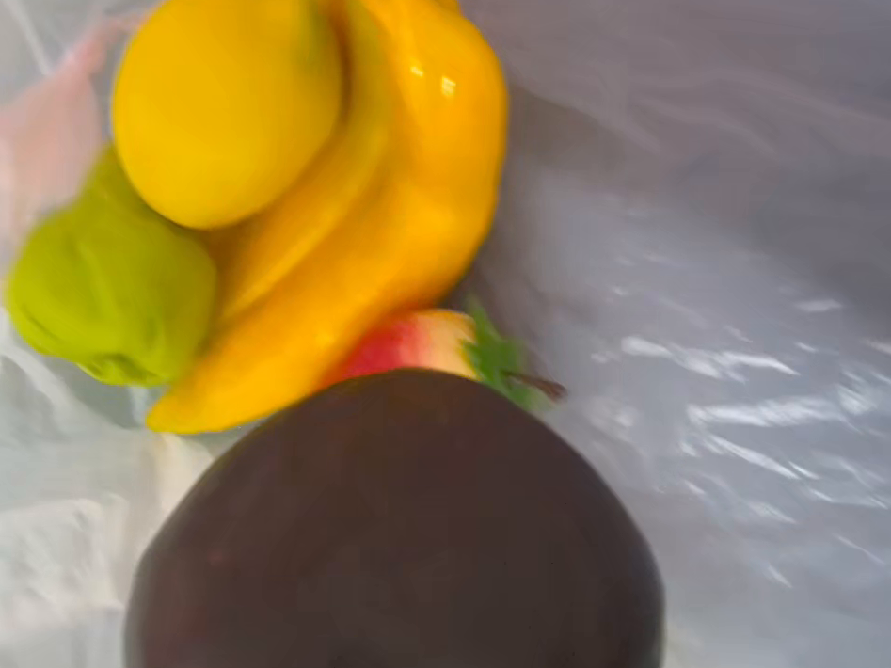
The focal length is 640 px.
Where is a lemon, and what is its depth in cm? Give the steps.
Pixel: (227, 96)
Edge pixels: (139, 28), (308, 165)
Size in the image = √((308 − 139)² + (165 − 28)²) = 218 px
True size ≈ 6.3 cm
Distance = focal length × true size ÷ size in the image = 640 × 6.3 ÷ 218 = 18.5 cm
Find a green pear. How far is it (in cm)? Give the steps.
Pixel: (109, 296)
Edge pixels: (42, 220), (195, 358)
Size in the image = √((195 − 42)² + (358 − 220)²) = 206 px
True size ≈ 6.7 cm
Distance = focal length × true size ÷ size in the image = 640 × 6.7 ÷ 206 = 20.8 cm
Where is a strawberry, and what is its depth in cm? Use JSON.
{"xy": [417, 345], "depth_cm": 18.8}
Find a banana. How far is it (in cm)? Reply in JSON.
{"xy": [417, 174], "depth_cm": 17.7}
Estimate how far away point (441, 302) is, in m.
0.227
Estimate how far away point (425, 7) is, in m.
0.160
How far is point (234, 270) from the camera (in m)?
0.226
